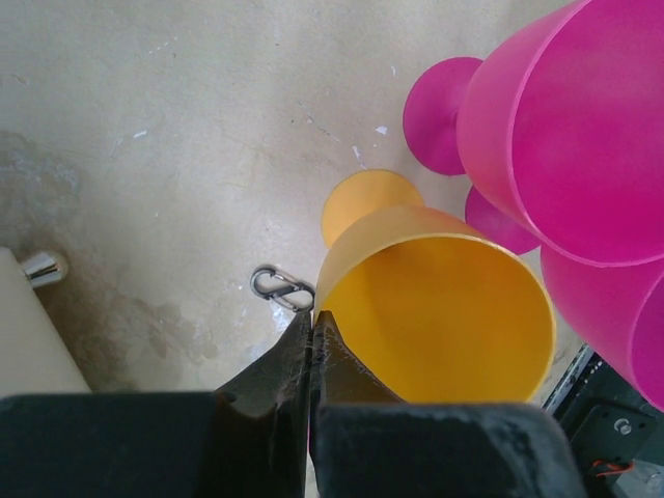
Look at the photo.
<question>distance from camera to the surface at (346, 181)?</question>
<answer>Around 27.8 centimeters.</answer>
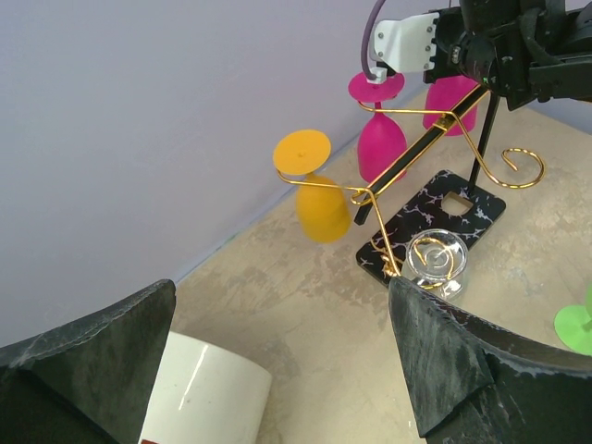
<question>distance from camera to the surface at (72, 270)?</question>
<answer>Around 58.1 centimeters.</answer>
